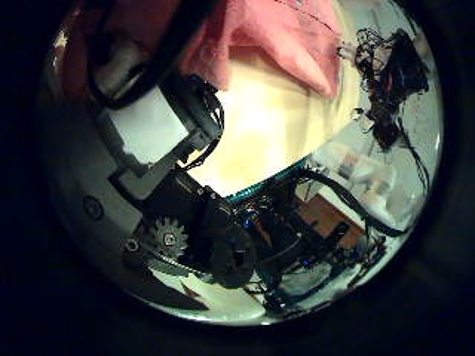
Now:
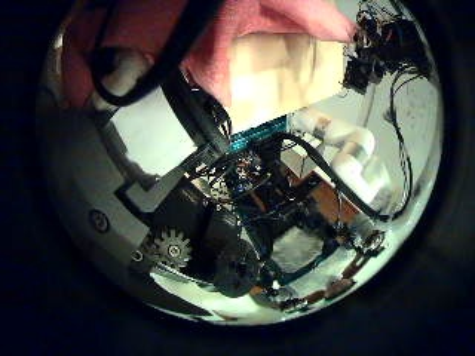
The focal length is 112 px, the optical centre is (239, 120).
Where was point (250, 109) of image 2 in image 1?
[276, 153]
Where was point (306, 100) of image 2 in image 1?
[330, 131]
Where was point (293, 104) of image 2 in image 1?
[319, 139]
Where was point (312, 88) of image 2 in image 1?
[336, 117]
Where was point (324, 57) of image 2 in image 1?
[347, 81]
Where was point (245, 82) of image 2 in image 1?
[275, 118]
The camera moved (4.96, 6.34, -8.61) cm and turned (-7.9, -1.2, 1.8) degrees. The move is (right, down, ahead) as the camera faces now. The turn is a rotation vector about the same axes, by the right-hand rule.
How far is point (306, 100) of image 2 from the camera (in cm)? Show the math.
Match in image 1: (330, 131)
Lens distortion: too large to triangulate
Depth ≈ 38.1 cm
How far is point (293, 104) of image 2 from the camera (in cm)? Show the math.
Match in image 1: (319, 139)
Lens distortion: too large to triangulate
Depth ≈ 36.1 cm
